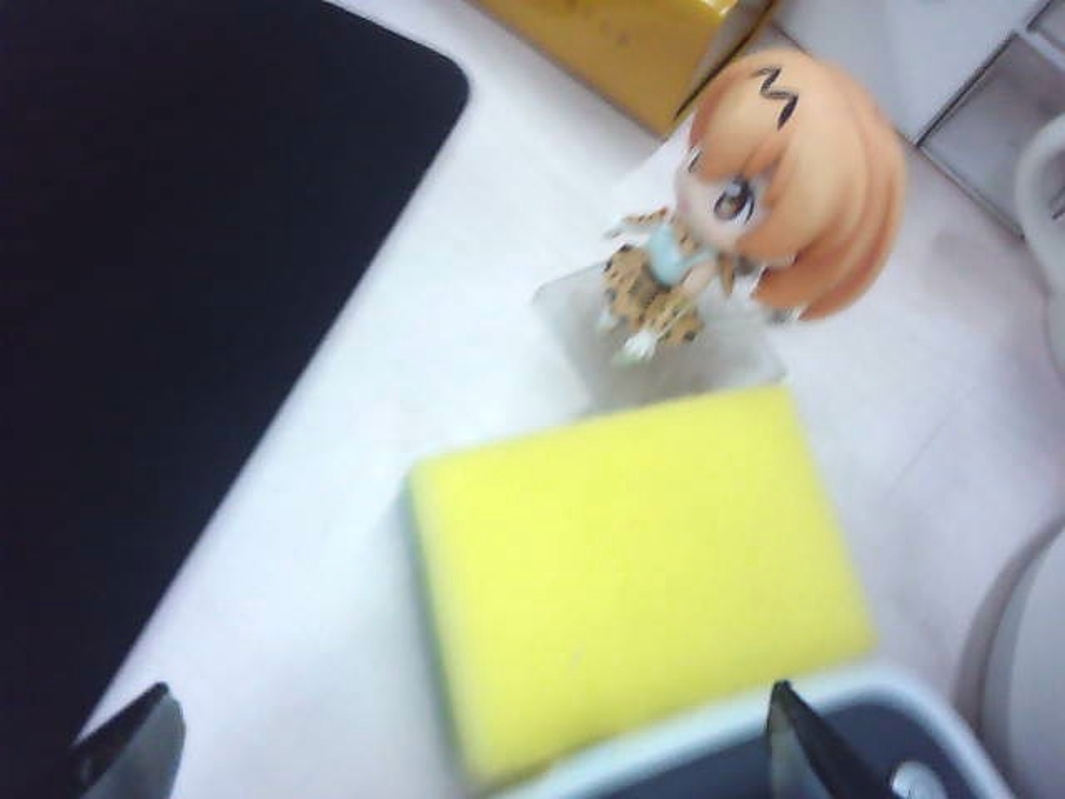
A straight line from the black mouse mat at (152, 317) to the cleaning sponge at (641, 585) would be 0.148 metres long.
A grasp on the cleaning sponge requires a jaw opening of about 0.068 metres.
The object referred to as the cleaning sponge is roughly 0.103 metres long.
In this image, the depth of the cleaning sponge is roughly 0.173 metres.
